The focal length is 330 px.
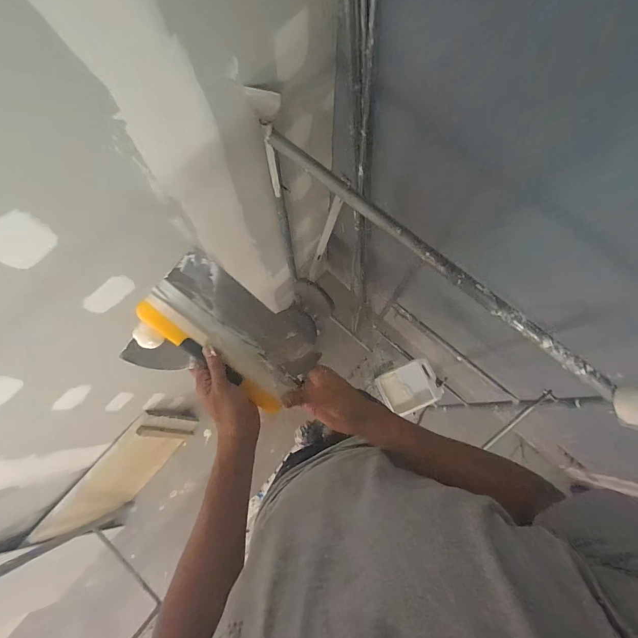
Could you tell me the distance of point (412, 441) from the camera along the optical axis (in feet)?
1.538

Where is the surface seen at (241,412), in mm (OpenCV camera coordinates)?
(-107, 130, 447)

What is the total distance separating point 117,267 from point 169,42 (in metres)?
0.849

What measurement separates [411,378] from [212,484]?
3.781ft

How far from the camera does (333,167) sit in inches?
53.66

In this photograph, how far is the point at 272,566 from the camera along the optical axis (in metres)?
0.301

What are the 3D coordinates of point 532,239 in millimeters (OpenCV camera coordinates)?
(747, -279, 1149)

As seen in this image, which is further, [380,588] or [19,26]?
[19,26]

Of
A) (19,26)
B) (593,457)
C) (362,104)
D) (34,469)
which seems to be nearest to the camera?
(19,26)

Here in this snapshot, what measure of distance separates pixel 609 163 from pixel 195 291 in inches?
39.70

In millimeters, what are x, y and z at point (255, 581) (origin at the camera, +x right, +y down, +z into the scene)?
(-58, 239, 292)

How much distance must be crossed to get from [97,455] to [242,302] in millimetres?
1530

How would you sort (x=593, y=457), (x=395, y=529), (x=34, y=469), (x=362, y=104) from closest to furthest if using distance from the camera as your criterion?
(x=395, y=529) < (x=362, y=104) < (x=34, y=469) < (x=593, y=457)

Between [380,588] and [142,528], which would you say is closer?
[380,588]

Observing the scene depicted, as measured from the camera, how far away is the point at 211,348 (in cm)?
44.5

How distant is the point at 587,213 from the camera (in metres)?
0.908

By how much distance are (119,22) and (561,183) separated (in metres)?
1.151

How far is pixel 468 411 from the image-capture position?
5.329 feet

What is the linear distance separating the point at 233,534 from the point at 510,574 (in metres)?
0.338

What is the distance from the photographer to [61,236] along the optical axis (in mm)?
1075

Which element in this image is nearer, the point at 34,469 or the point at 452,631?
the point at 452,631

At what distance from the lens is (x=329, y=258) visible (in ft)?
7.165

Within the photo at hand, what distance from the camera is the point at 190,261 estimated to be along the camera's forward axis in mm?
450
